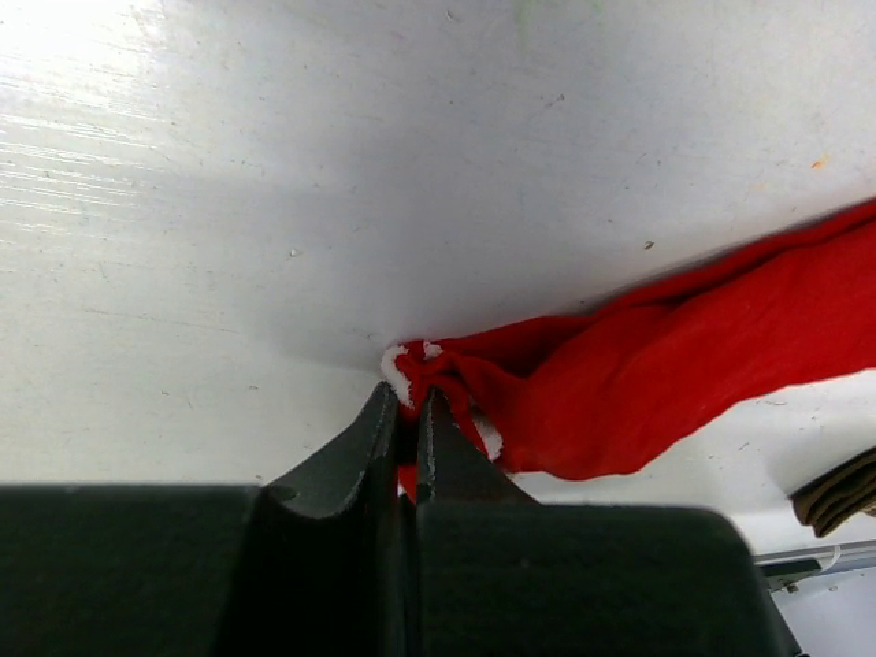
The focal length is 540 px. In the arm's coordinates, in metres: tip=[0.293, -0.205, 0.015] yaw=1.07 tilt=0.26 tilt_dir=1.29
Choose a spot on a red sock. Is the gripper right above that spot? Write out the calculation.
Red sock: pixel (643, 371)
Going straight down, the gripper lands at: (408, 370)
Gap right in the picture ≈ 0.070 m
Gap up in the picture ≈ -0.005 m
Picture right, in the arm's axes = (cos(yaw), sin(yaw)) = (cos(1.07), sin(1.07)) = (0.480, 0.877)
Picture up, in the arm's axes = (-sin(yaw), cos(yaw)) = (-0.877, 0.480)
Move = gap right × picture right + gap up × picture up = 0.070 × (0.480, 0.877) + (-0.005) × (-0.877, 0.480) = (0.038, 0.059) m
Target = tip + move = (0.293, -0.205) + (0.038, 0.059) = (0.331, -0.146) m
Distance to move = √(0.038² + 0.059²) = 0.070 m
Lined up (within 0.02 m)? 0.070 ≥ 0.02, so no
